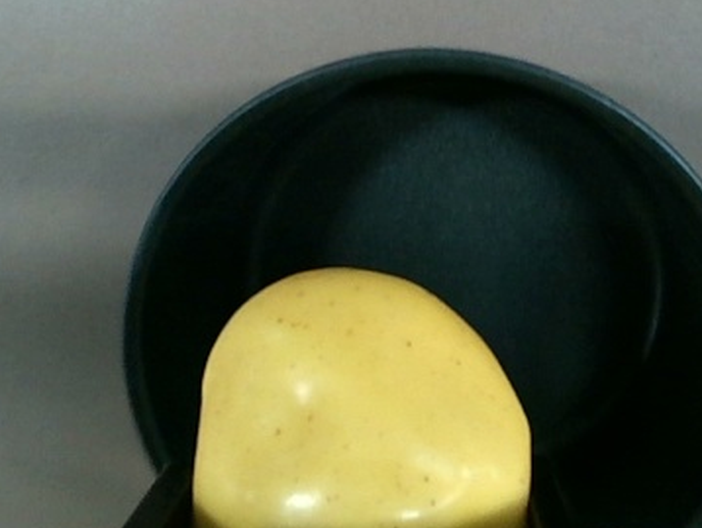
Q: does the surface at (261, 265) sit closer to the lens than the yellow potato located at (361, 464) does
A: No.
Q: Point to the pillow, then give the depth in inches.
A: Not found.
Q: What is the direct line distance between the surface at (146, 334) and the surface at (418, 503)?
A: 4.1 inches.
